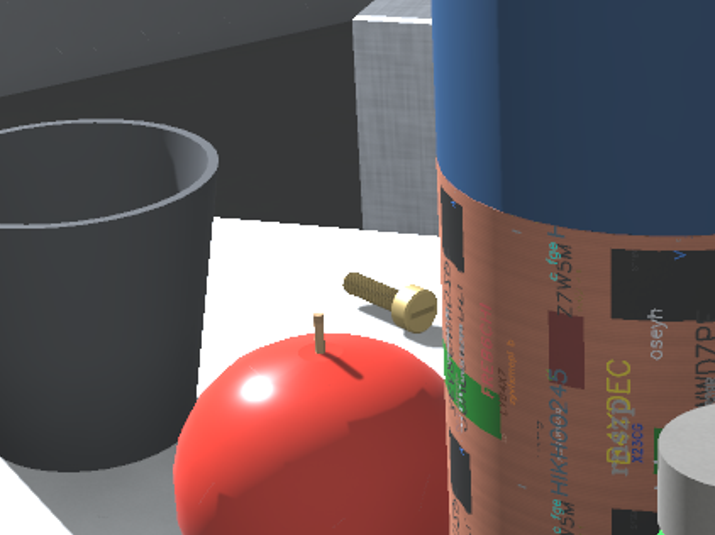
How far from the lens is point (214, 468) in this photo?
51.5 cm

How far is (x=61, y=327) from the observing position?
0.603m

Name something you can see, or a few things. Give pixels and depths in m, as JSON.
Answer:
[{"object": "cup", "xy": [73, 297], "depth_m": 0.599}, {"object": "bolt", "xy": [402, 305], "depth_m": 0.702}]

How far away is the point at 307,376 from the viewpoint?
1.703 feet

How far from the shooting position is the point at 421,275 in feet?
2.472

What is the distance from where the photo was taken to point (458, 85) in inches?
15.18

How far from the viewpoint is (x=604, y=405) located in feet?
1.262

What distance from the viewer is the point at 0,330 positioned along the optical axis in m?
0.608
